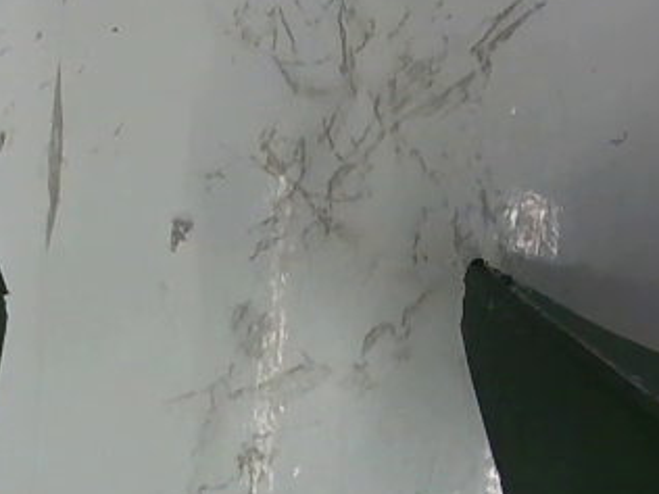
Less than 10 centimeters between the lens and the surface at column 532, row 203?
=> no
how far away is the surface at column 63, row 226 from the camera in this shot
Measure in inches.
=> about 9.1 inches
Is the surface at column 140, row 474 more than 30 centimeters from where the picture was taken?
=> no
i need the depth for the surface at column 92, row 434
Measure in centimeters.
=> about 22.7 centimeters
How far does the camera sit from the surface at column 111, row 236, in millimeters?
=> about 218 millimeters
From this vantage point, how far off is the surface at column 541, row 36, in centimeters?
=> about 14.8 centimeters
